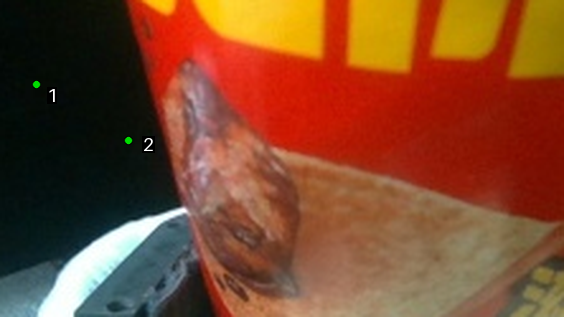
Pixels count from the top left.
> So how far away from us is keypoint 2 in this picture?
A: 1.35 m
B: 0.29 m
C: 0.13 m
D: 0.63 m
A: 1.35 m
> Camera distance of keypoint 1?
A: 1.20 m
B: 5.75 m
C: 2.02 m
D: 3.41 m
A: 1.20 m
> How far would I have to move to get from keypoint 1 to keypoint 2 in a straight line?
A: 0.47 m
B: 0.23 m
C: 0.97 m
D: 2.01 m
B: 0.23 m
